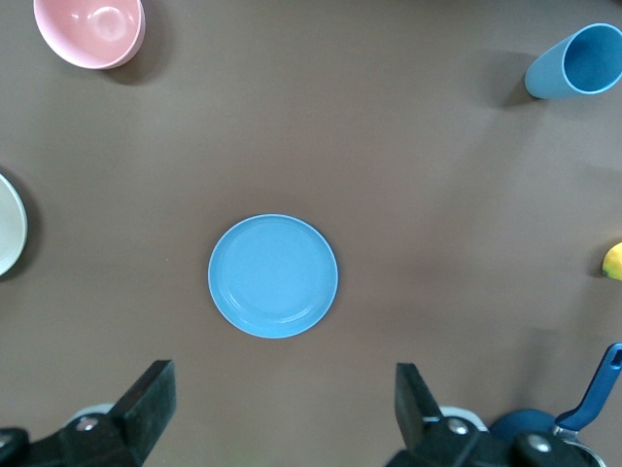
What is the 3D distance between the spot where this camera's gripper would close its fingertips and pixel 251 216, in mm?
438

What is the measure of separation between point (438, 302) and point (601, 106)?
379mm

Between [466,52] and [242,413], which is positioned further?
[242,413]

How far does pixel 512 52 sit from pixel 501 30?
34 millimetres

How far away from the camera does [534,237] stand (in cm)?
59.2

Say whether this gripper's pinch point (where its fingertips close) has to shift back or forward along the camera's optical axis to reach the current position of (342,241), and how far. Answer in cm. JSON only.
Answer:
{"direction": "forward", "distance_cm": 42.8}

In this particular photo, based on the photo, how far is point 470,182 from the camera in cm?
57.5

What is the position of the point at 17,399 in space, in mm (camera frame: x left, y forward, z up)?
(511, 643, -283)

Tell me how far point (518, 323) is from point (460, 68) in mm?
416

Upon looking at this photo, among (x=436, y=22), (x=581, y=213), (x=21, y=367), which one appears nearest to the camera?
(x=436, y=22)

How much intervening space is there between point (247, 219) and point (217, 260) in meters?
0.082

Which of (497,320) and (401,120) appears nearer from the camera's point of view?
(401,120)

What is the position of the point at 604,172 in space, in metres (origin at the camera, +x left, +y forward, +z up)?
(-0.447, 0.573, 0.096)

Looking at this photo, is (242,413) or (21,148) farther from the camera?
(242,413)

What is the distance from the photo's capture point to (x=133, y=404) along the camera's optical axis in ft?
0.382

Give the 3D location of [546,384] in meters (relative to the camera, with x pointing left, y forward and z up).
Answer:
(-0.402, 0.642, -0.258)

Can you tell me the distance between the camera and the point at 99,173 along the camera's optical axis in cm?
57.0

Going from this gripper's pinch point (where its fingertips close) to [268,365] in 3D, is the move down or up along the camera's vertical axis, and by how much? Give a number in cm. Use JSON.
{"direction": "down", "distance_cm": 16.0}

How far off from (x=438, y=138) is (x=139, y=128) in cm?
44.8

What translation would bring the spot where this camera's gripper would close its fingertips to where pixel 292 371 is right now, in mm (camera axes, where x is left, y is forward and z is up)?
(25, 471, -170)

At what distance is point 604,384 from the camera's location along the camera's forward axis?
0.530 meters

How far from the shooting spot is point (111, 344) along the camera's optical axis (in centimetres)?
62.5

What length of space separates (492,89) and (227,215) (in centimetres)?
43.7

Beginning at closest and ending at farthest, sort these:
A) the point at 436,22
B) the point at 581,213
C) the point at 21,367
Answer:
the point at 436,22, the point at 581,213, the point at 21,367

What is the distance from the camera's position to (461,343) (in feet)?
2.055

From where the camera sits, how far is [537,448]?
0.093m

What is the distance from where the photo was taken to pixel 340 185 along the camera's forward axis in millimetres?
575
